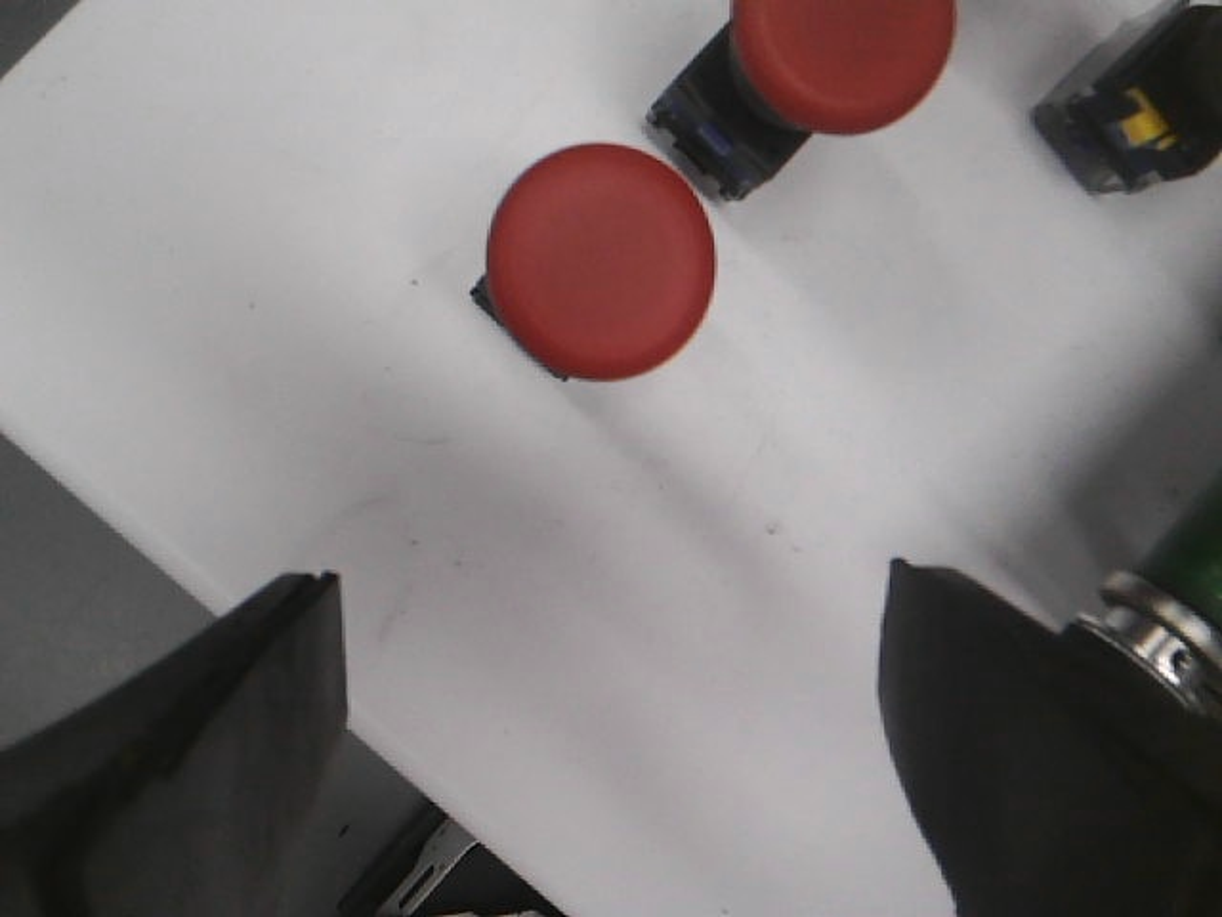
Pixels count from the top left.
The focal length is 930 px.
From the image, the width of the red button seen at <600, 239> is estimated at 3.8 cm.
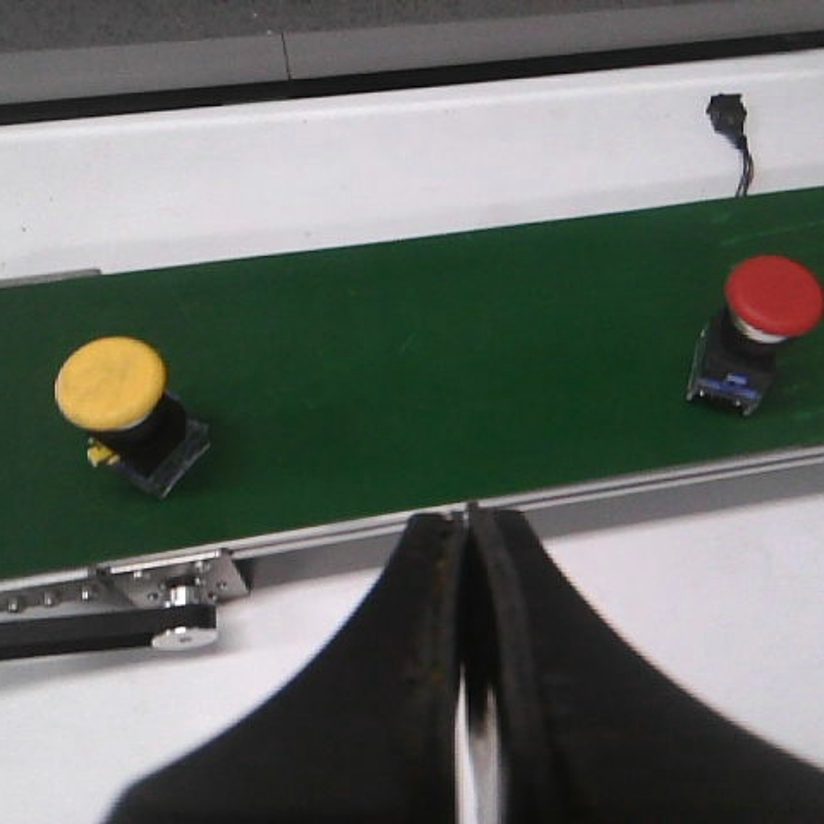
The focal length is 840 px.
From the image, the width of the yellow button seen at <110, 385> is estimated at 3.9 cm.
